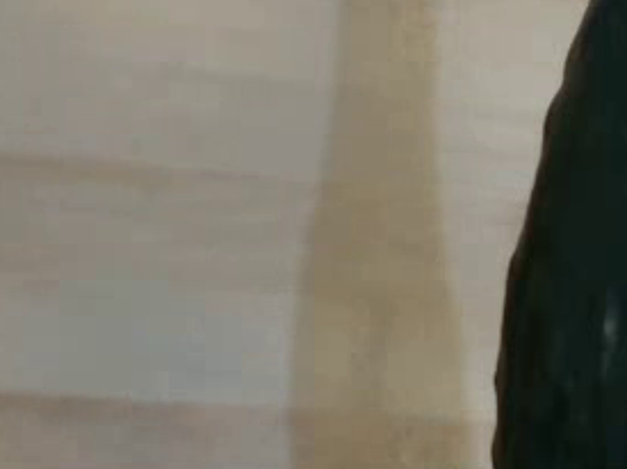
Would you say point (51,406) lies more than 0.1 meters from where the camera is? yes
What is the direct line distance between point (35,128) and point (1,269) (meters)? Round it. 0.03 meters
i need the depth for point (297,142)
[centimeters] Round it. 29 centimeters
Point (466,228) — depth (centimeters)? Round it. 29 centimeters
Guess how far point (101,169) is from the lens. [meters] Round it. 0.28 meters
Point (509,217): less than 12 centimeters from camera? no
